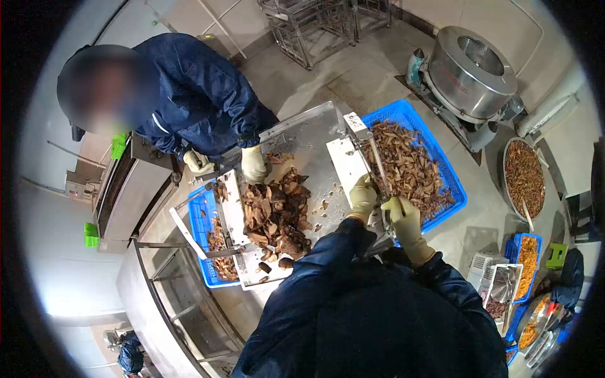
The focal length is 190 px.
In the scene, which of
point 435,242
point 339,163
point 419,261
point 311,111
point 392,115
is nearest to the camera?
point 419,261

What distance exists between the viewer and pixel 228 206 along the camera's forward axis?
77.0 centimetres

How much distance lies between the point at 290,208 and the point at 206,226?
0.79 m

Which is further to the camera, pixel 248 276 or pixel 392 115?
pixel 392 115

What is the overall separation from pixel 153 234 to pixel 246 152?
8.721 feet

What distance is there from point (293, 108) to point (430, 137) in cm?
140.1

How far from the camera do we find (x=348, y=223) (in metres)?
0.48

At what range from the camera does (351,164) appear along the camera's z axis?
661 millimetres

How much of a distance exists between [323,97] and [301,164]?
1.30 metres

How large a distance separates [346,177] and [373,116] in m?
0.48

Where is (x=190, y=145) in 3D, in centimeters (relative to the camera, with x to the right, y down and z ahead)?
(-53.7, -18.0, 70.8)

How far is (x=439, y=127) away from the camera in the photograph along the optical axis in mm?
1316

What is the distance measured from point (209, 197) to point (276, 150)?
73.9 centimetres

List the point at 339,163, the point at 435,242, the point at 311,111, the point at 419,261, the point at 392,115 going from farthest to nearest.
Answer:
the point at 435,242
the point at 392,115
the point at 311,111
the point at 339,163
the point at 419,261

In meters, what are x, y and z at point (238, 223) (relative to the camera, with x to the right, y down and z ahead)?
(-0.304, 0.151, 0.740)

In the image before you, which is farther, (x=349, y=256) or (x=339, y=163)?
(x=339, y=163)

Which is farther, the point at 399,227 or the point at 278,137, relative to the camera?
the point at 278,137

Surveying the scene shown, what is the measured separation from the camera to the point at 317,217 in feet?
2.21

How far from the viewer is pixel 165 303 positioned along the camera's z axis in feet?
6.38

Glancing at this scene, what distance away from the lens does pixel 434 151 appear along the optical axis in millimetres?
800

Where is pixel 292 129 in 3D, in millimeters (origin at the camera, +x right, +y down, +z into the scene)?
(-83, -235, 773)

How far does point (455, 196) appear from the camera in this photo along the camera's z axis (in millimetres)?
747

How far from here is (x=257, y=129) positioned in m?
0.63
